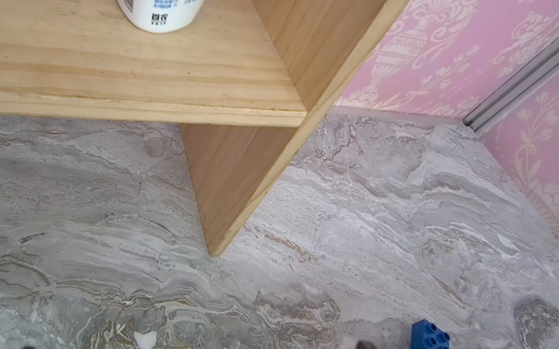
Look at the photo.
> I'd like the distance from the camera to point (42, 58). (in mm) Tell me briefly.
Measured from the camera, point (42, 58) is 170 mm away.
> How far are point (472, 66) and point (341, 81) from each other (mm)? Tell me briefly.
In the real scene, point (472, 66) and point (341, 81) are separated by 638 mm, point to point.
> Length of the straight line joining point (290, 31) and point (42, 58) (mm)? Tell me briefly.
Point (290, 31) and point (42, 58) sit about 171 mm from each other.
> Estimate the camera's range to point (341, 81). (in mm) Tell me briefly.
The depth of point (341, 81) is 239 mm.
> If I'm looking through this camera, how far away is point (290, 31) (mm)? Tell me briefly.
Point (290, 31) appears at a camera distance of 267 mm.
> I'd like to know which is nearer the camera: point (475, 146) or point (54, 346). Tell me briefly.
In the comparison between point (475, 146) and point (54, 346), the closer to the camera is point (54, 346).
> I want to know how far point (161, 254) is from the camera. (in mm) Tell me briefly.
Point (161, 254) appears at a camera distance of 370 mm.
